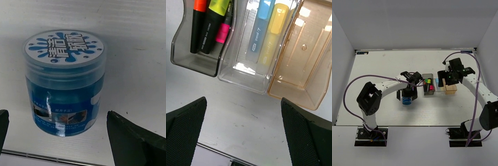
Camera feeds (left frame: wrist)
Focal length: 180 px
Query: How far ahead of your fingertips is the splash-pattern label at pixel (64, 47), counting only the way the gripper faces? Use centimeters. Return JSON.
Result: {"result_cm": 2.6}
